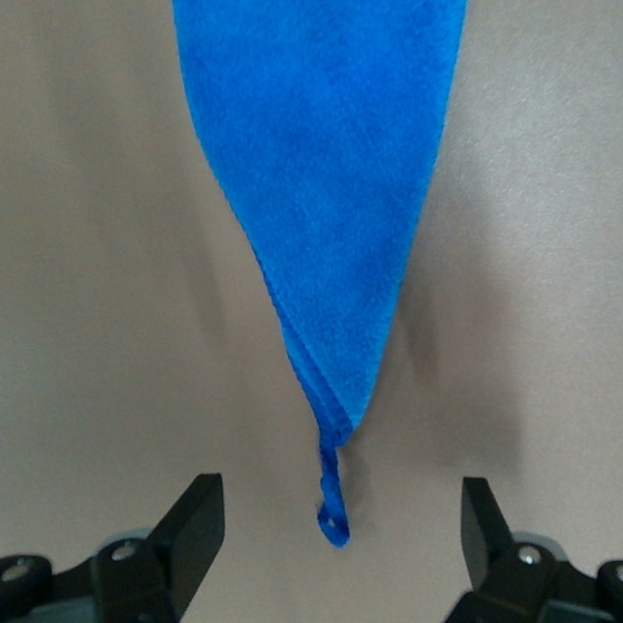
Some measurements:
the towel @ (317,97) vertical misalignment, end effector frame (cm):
up: 13.0
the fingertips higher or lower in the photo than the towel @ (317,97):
lower
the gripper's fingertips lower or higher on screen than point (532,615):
higher
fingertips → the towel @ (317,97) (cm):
13.1
